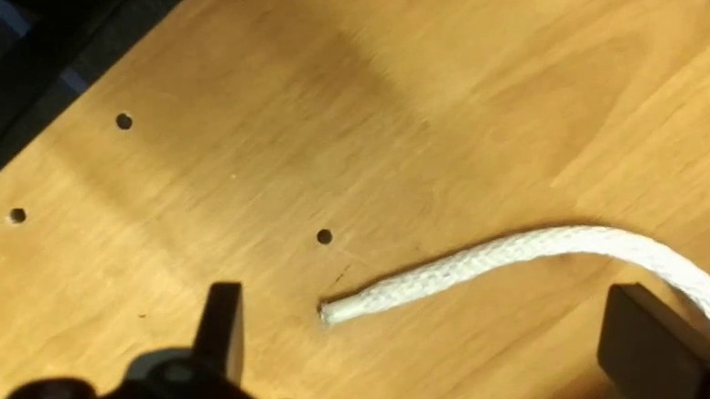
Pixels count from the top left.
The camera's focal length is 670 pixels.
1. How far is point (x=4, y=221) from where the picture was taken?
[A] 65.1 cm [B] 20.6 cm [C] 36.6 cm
[C]
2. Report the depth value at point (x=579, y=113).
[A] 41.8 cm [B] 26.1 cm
[A]
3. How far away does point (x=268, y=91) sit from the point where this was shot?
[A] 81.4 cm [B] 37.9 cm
[B]
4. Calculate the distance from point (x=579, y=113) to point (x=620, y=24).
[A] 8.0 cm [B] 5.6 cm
[B]
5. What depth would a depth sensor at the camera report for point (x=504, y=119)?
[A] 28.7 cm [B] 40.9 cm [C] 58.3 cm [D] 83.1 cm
[B]
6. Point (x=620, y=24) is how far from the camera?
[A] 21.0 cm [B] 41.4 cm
[B]
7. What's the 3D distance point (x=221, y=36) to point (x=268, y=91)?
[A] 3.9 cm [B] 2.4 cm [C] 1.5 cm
[A]
